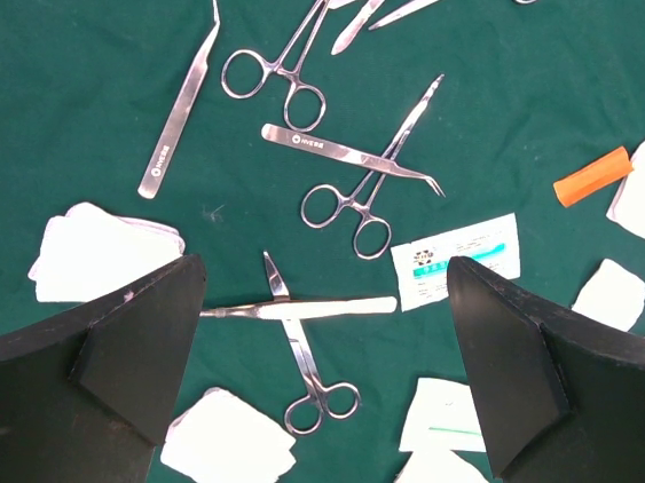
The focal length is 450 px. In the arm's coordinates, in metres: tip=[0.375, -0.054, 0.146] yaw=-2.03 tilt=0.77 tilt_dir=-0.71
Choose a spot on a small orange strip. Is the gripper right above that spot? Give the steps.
Small orange strip: at (612, 167)
Spot straight below the gripper: (282, 210)
Error right in the picture ≈ 0.240 m
Error up in the picture ≈ 0.024 m
Picture right, in the arm's axes = (cos(yaw), sin(yaw)) = (cos(-2.03), sin(-2.03)) = (-0.443, -0.896)
Picture up, in the arm's axes = (-sin(yaw), cos(yaw)) = (0.896, -0.443)
Move = error right × picture right + error up × picture up = 0.240 × (-0.443, -0.896) + 0.024 × (0.896, -0.443) = (-0.085, -0.226) m
Goal = tip + move = (0.375, -0.054) + (-0.085, -0.226) = (0.290, -0.280) m
Distance to move = √((-0.085)² + (-0.226)²) = 0.241 m
Lined up (within 0.02 m)? 0.241 ≥ 0.02, so no
